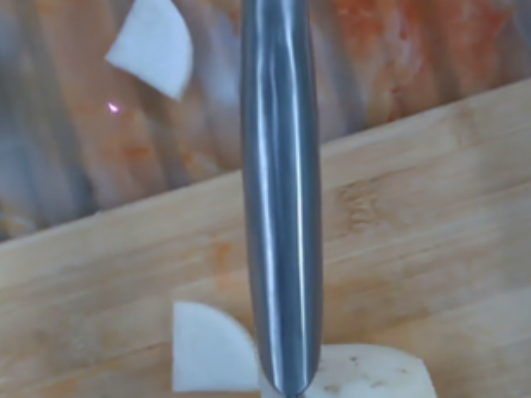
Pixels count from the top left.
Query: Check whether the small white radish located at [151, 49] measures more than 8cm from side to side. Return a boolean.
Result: False
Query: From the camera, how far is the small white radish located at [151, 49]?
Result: The distance between the lens and the small white radish located at [151, 49] is 32.6cm.
